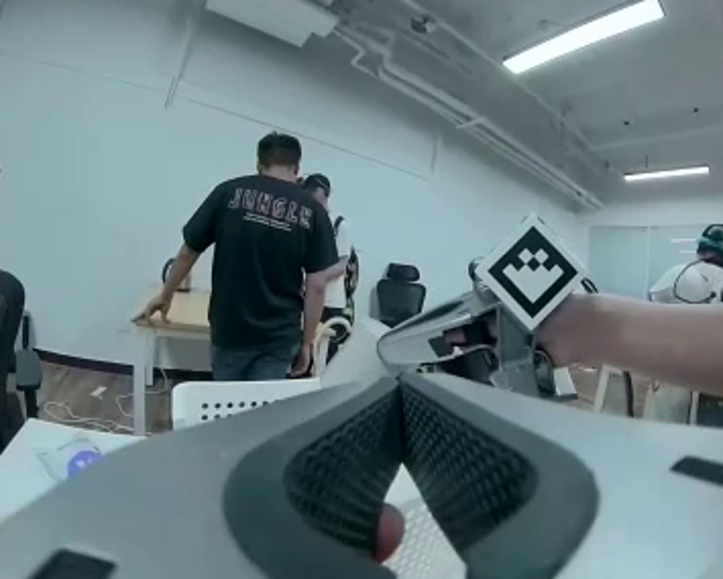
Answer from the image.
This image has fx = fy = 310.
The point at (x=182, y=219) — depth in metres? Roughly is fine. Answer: 2.2 m.
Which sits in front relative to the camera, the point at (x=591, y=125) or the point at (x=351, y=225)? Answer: The point at (x=351, y=225).
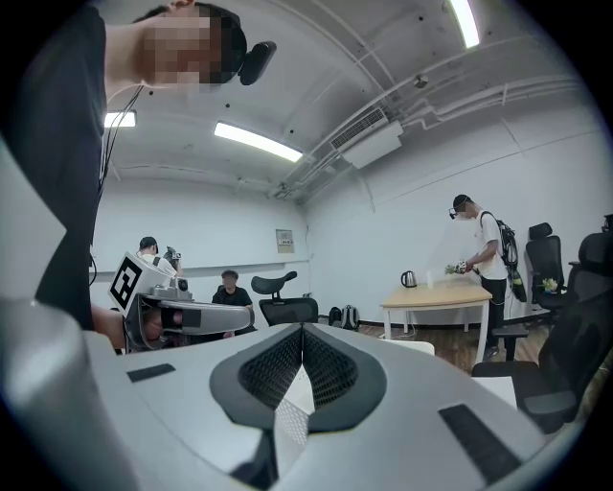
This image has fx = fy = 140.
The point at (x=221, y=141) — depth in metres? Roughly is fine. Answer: 1.8 m.
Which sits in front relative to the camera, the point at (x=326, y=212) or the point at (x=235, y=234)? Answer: The point at (x=235, y=234).
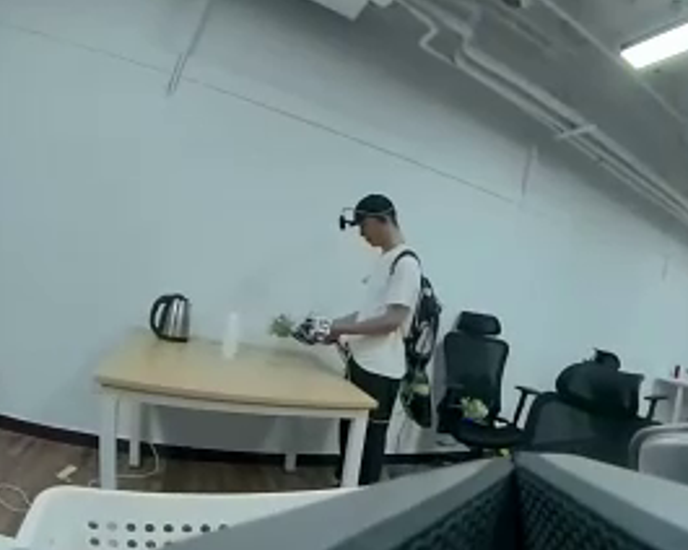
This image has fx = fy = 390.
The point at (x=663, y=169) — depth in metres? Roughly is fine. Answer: 3.1 m.
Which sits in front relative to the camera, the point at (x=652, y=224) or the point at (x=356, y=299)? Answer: The point at (x=356, y=299).
